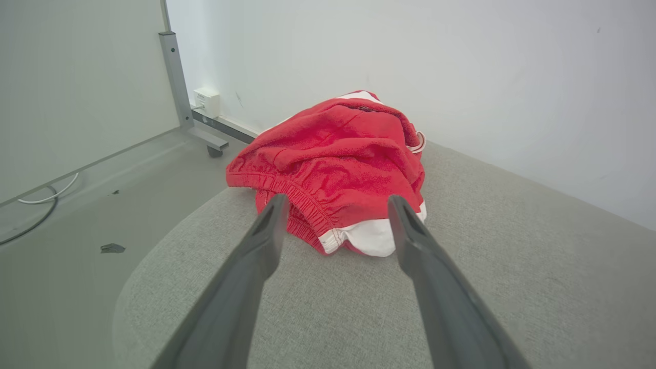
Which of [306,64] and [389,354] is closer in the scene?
[389,354]

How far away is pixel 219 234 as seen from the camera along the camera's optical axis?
0.814ft

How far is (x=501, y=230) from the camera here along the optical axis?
290 millimetres

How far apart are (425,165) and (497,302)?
0.692 feet

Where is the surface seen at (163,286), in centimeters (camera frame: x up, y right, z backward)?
(-7.7, -14.1, -20.3)

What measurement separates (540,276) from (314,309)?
0.24 metres

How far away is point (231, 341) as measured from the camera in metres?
0.06

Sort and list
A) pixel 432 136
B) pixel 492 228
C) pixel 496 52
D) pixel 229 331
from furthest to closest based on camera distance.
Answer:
pixel 432 136, pixel 496 52, pixel 492 228, pixel 229 331

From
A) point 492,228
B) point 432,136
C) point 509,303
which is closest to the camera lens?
point 509,303

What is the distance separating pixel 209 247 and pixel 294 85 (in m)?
0.67

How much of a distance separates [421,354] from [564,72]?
24.27 inches

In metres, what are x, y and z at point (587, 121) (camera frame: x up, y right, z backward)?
(0.155, 0.539, -0.494)

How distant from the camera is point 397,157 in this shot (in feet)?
0.79

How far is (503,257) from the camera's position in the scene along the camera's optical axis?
262mm

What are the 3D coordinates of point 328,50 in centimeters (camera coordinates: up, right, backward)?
(39.3, -0.4, -67.0)

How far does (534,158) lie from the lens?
573 mm

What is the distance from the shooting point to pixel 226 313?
6.1 cm

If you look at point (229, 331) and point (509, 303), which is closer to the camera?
point (229, 331)

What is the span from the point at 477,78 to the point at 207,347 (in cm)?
68.0

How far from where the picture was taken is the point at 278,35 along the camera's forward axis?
714 millimetres

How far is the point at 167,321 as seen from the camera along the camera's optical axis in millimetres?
184

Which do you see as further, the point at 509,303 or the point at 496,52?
the point at 496,52

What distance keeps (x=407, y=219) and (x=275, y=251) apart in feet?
0.16
